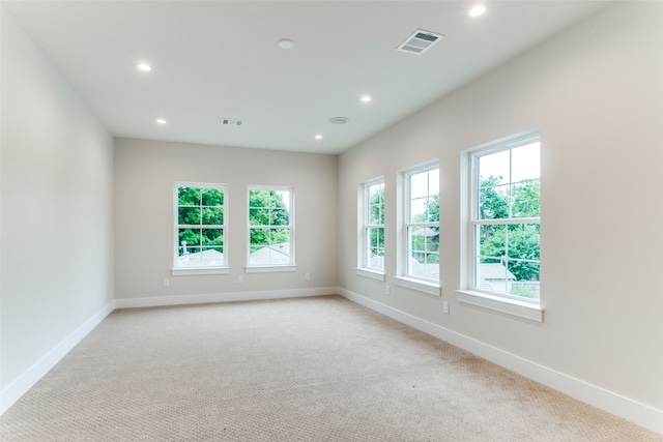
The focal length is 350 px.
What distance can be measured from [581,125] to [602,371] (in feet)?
5.47

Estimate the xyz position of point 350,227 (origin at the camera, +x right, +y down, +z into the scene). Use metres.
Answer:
(0.33, 0.11, 6.07)

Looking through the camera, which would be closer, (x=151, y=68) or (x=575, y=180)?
(x=575, y=180)

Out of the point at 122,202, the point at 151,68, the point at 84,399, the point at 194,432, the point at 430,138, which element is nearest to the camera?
the point at 194,432

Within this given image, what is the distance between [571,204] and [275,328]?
10.8 feet

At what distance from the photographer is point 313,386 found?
2701 millimetres

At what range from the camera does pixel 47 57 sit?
9.72ft

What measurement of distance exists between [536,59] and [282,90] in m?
2.29

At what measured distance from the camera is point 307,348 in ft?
11.7

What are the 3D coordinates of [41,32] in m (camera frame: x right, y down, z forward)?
(-2.13, -1.39, 2.61)

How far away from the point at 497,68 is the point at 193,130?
13.0ft

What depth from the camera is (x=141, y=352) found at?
11.4ft

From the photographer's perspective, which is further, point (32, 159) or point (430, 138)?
point (430, 138)

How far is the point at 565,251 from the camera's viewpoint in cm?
259

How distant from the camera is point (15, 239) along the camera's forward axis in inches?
97.4

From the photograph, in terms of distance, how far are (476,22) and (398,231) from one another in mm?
2729

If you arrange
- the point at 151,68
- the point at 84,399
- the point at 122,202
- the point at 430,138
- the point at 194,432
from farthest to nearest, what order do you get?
the point at 122,202, the point at 430,138, the point at 151,68, the point at 84,399, the point at 194,432

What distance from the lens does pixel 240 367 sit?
3.07 m

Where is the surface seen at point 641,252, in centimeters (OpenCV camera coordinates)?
(188, 19, 215)

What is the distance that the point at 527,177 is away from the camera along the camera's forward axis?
9.87 ft

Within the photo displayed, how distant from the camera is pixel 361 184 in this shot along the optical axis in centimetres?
582

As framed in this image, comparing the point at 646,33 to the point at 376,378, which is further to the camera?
the point at 376,378

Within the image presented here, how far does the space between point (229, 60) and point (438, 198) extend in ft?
8.38
